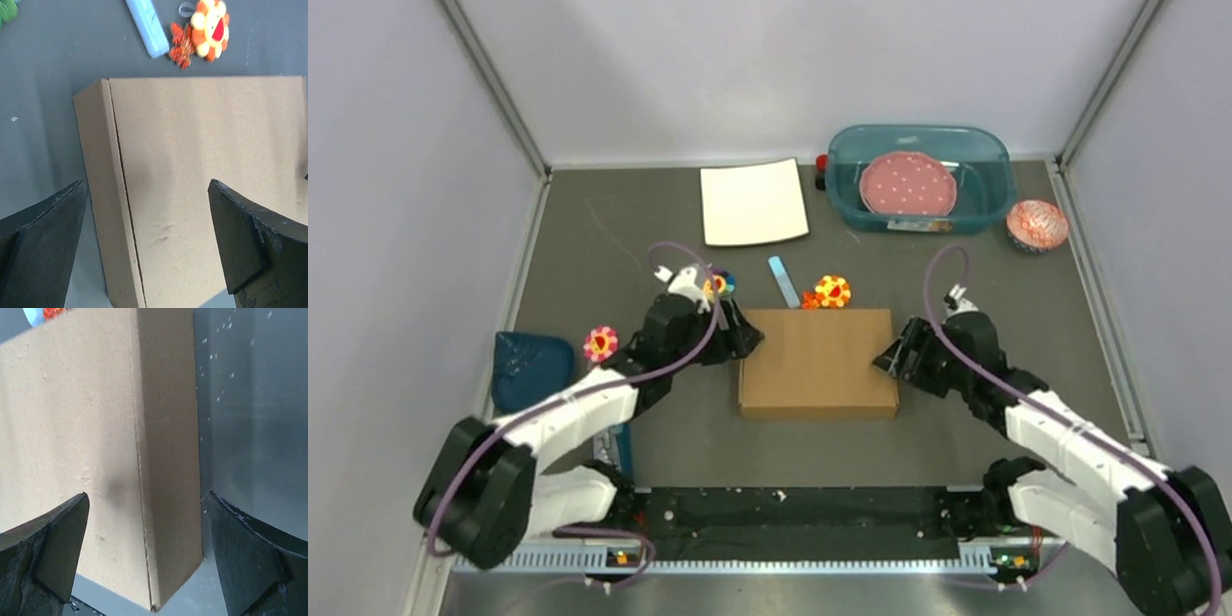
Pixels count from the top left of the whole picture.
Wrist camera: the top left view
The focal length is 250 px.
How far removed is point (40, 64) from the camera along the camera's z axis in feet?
0.622

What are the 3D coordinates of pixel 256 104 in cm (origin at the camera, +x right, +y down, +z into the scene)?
(9.8, -4.7, 24.4)

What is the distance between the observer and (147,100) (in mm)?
173

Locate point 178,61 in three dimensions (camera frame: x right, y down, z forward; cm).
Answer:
(2.6, -9.6, 26.3)

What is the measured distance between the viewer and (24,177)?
0.184 meters

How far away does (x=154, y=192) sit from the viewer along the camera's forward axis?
17.6 centimetres

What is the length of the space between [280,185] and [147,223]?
16.8 cm

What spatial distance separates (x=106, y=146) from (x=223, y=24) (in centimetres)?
21.3

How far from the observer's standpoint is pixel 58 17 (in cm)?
19.7

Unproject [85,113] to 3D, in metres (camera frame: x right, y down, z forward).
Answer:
(-0.052, -0.031, 0.187)

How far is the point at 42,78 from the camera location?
0.191 metres

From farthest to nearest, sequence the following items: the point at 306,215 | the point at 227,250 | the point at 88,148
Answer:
the point at 306,215 → the point at 88,148 → the point at 227,250

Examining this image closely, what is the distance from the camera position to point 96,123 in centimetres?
17.4

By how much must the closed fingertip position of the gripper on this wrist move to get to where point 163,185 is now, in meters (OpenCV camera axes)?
(0.011, 0.003, 0.031)

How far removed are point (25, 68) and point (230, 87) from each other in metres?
0.169

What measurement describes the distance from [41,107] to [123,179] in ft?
0.292

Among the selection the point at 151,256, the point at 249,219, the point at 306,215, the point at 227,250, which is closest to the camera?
the point at 249,219

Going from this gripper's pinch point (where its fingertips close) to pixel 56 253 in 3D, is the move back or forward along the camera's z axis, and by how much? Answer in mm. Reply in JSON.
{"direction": "back", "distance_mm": 47}

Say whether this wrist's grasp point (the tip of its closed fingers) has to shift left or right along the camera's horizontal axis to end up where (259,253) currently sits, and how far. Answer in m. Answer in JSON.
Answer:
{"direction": "right", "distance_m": 0.039}

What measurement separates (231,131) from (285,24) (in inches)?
11.19

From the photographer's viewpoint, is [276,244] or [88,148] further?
[88,148]

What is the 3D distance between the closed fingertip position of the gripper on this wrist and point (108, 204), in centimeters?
4.6

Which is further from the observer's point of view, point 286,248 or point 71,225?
point 71,225

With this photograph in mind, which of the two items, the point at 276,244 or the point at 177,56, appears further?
the point at 177,56

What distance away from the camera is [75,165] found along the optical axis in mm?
206

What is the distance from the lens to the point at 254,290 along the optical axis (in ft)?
0.287

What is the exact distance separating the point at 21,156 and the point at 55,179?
0.101ft
